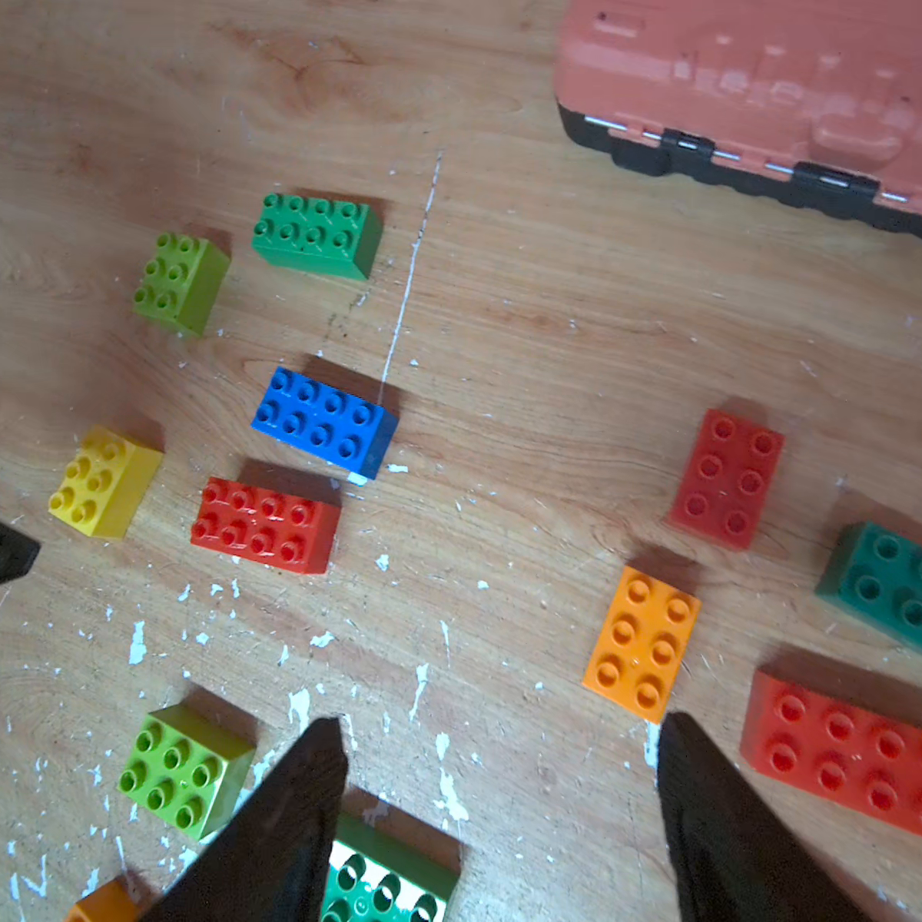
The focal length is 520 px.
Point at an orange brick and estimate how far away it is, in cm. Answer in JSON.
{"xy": [654, 612], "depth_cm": 20.5}
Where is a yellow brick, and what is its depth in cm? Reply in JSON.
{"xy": [106, 478], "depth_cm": 26.9}
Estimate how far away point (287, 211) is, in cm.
28.2
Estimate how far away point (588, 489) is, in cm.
24.0
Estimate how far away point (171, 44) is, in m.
0.356
